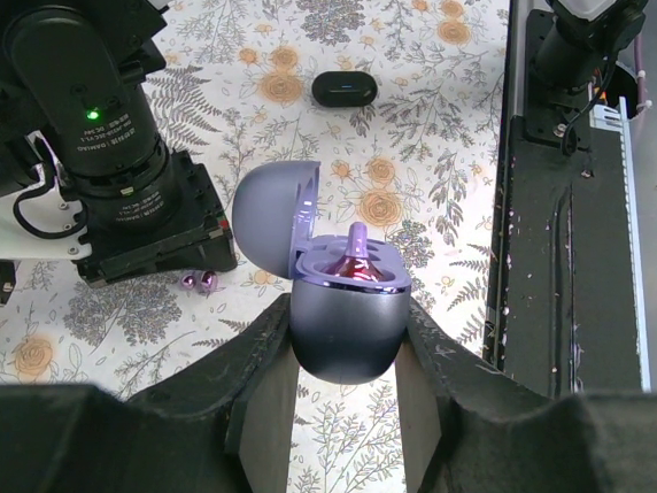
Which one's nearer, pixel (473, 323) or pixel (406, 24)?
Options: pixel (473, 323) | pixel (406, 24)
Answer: pixel (473, 323)
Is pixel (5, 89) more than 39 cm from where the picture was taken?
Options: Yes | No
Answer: No
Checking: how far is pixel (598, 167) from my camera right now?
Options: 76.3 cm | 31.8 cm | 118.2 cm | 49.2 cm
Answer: 49.2 cm
